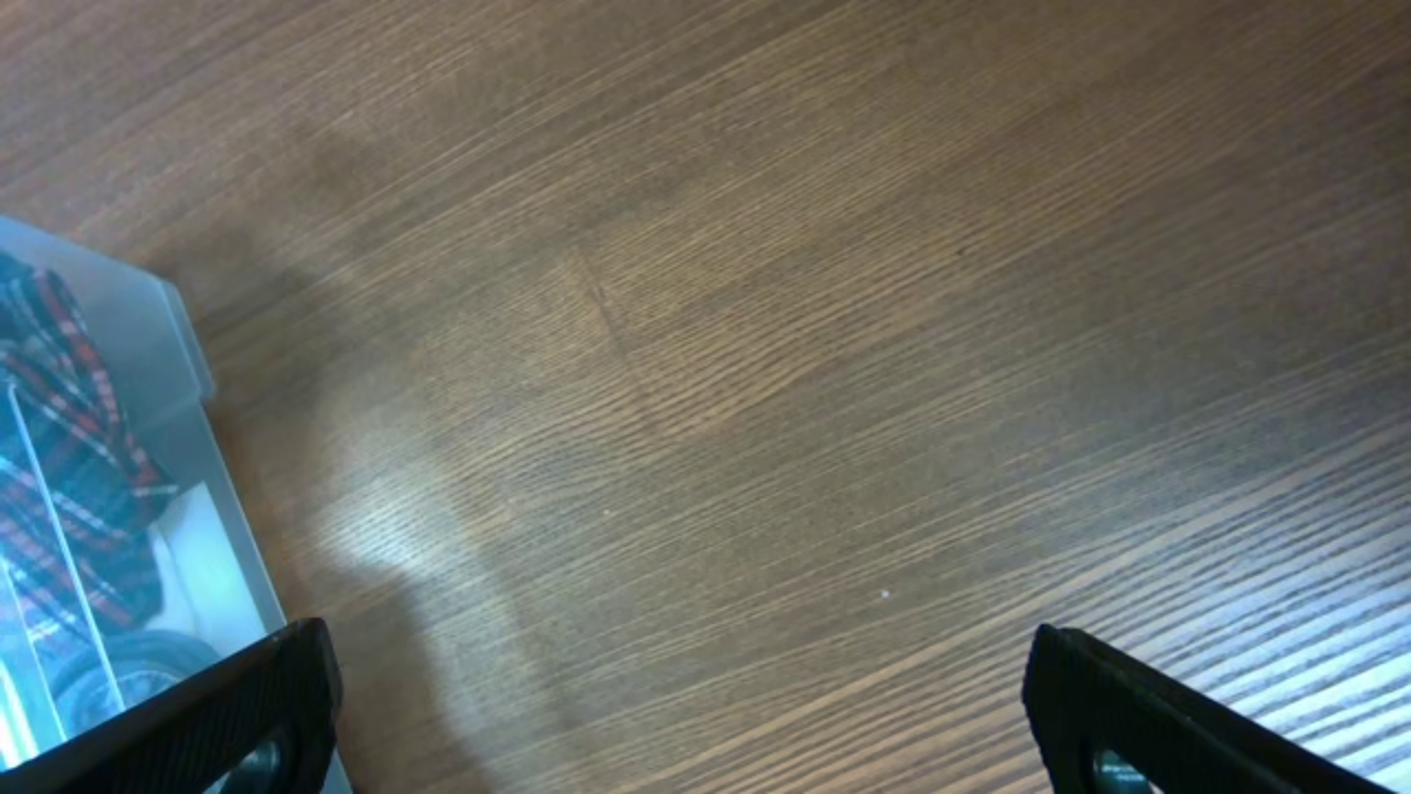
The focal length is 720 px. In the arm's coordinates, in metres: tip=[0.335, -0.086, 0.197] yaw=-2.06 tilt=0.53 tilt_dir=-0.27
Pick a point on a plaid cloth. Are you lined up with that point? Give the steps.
Plaid cloth: pixel (111, 488)
Going straight down, the gripper lands at: (761, 521)
Error right in the image ≈ -0.249 m
Error up in the image ≈ 0.011 m
Image right, in the arm's axes = (cos(yaw), sin(yaw)) = (cos(-2.06), sin(-2.06)) = (-0.470, -0.883)
Image up, in the arm's axes = (-sin(yaw), cos(yaw)) = (0.883, -0.470)
Move = error right × image right + error up × image up = -0.249 × (-0.470, -0.883) + 0.011 × (0.883, -0.470) = (0.127, 0.215) m
New position = tip + move = (0.335, -0.086) + (0.127, 0.215) = (0.462, 0.129) m
Distance to move = √(0.127² + 0.215²) = 0.250 m
Lined up (within 0.02 m)? 0.250 ≥ 0.02, so no
